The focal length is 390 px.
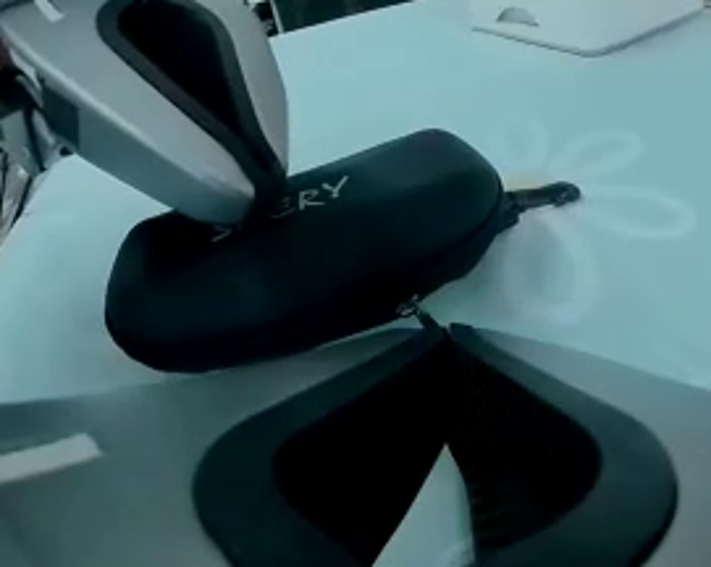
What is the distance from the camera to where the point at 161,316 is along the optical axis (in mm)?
138

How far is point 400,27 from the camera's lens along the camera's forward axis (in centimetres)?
46.4

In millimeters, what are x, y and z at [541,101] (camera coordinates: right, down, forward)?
(133, -127, 241)

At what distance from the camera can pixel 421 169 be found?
13.7cm

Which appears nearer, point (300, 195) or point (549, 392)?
point (549, 392)

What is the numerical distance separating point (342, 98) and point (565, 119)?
20.0cm

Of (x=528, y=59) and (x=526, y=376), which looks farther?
(x=528, y=59)

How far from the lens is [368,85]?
0.339 metres

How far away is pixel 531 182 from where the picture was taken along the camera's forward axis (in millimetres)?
191

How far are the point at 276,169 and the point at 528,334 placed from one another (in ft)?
0.343

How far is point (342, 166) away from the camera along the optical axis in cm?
14.5

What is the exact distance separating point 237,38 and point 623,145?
21.1 cm

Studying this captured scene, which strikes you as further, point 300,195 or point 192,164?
point 300,195

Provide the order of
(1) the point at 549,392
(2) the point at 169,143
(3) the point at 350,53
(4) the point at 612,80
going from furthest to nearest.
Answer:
(3) the point at 350,53 > (4) the point at 612,80 > (2) the point at 169,143 > (1) the point at 549,392

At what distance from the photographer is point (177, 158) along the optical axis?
0.109 meters

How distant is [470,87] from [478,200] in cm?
20.5

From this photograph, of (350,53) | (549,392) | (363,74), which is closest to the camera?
(549,392)

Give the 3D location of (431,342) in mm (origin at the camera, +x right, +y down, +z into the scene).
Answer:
(20, 16, 109)

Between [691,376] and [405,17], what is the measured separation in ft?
1.955

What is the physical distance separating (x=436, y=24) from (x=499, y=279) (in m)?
0.443

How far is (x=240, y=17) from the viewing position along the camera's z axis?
0.449ft

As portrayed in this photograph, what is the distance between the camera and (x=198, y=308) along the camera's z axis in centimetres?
13.5

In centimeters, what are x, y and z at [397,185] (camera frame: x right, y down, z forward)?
(1.4, -3.3, 13.4)
